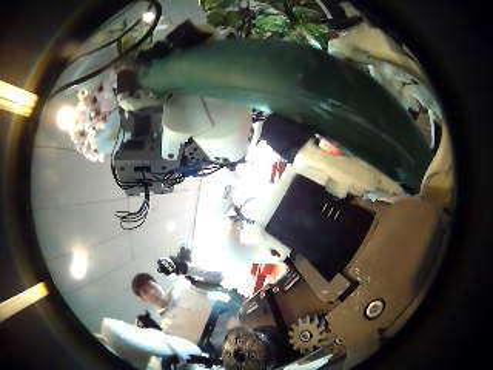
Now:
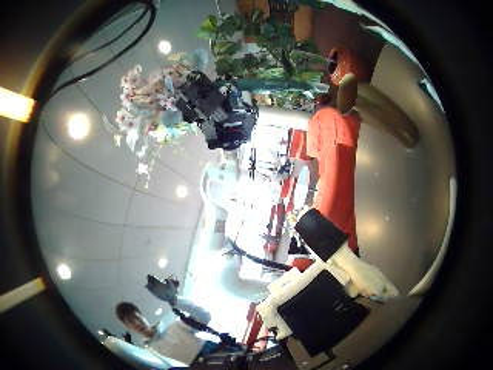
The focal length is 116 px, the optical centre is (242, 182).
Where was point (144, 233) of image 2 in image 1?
[149, 201]
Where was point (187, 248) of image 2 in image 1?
[193, 209]
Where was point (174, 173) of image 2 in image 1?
hidden
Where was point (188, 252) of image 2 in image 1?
[195, 212]
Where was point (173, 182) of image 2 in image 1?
hidden
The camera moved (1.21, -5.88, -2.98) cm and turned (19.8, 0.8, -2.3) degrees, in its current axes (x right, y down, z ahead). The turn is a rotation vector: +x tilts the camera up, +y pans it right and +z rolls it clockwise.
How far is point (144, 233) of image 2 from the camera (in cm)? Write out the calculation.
Match in image 1: (149, 201)
Lens distortion: too large to triangulate
Depth by eye: about 143.1 cm
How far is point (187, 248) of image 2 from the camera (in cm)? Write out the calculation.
Match in image 1: (193, 209)
Lens distortion: too large to triangulate
Depth by eye: about 262.1 cm
